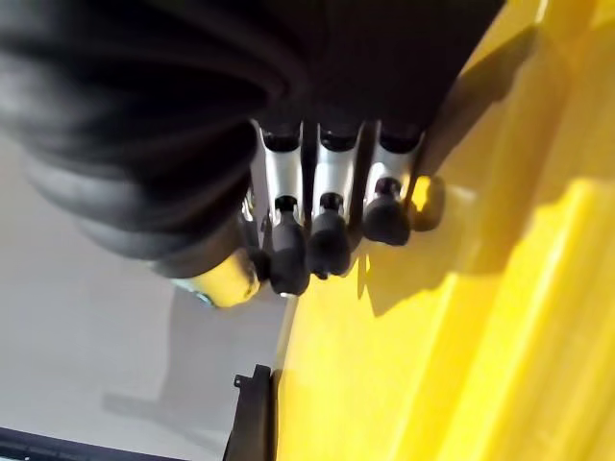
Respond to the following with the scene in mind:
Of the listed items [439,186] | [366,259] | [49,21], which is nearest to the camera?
[49,21]

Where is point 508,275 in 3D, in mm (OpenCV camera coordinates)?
(49, 7, 68)

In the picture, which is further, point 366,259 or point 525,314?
point 366,259

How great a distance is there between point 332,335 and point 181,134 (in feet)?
0.523

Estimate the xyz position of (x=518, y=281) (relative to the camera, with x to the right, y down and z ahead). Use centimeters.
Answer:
(4.9, 0.8, 6.6)

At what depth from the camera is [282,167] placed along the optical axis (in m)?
0.109

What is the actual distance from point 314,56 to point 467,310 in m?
0.070

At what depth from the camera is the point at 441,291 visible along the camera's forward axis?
0.264 feet

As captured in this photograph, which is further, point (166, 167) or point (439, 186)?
point (439, 186)

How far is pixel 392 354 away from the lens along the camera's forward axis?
104 millimetres

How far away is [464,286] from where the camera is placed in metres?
0.074

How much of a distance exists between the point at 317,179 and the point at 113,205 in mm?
71

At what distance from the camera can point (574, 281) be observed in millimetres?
58

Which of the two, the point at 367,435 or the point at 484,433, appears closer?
the point at 484,433

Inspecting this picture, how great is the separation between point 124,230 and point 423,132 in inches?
3.64

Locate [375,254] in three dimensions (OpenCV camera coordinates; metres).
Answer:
(0.037, 0.004, 0.135)

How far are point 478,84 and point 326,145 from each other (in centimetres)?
4.6

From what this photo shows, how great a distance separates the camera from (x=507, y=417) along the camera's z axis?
0.220 feet

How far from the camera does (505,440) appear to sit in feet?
0.225

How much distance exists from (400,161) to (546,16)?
48mm

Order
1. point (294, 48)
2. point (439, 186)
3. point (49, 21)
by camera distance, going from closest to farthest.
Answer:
point (49, 21) → point (294, 48) → point (439, 186)

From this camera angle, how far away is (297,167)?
11.0cm

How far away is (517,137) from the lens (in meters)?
0.066
